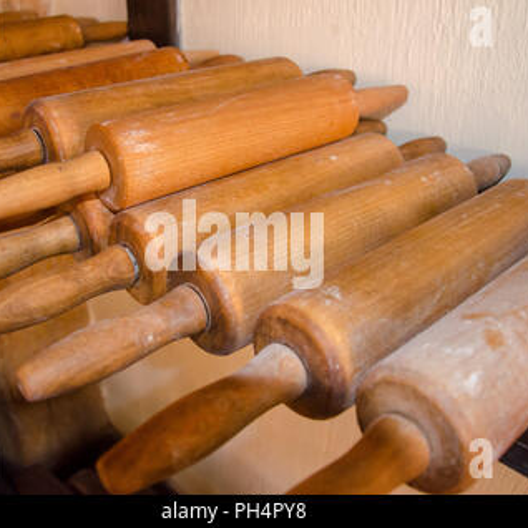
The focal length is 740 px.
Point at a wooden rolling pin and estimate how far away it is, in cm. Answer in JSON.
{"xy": [206, 201], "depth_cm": 51.2}
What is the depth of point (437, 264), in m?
0.457
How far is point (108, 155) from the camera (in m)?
0.498
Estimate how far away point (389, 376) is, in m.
0.383
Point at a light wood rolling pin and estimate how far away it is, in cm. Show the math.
Position in the image: (246, 294)
Endpoints: (22, 389), (505, 160)
Apparent size = √((505 − 22)² + (389 − 160)²) = 535 px
True size ≈ 32.7 cm
Depth = focal length × true size ÷ apparent size = 740 × 32.7 ÷ 535 = 45.2 cm
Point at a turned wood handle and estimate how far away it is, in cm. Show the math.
Position in the image: (201, 422)
Endpoints: (102, 482), (299, 361)
Apparent size = √((299 − 102)² + (482 − 361)²) = 231 px
True size ≈ 11.9 cm
Depth = focal length × true size ÷ apparent size = 740 × 11.9 ÷ 231 = 38.1 cm
